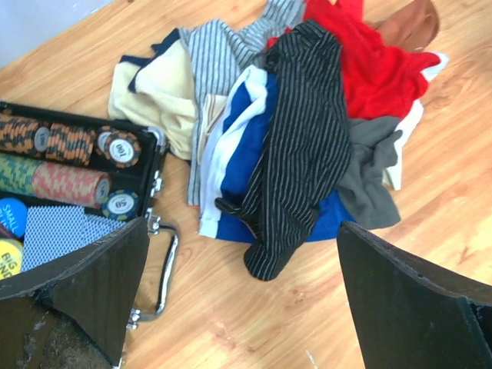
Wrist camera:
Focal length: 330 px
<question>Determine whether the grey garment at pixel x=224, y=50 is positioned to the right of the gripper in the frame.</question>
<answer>no</answer>
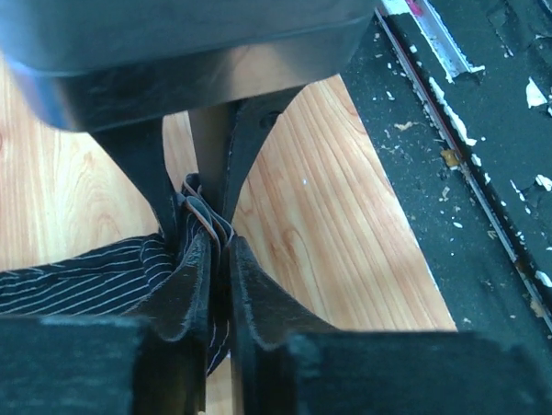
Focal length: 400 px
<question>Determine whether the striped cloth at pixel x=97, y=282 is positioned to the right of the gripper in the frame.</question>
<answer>no</answer>
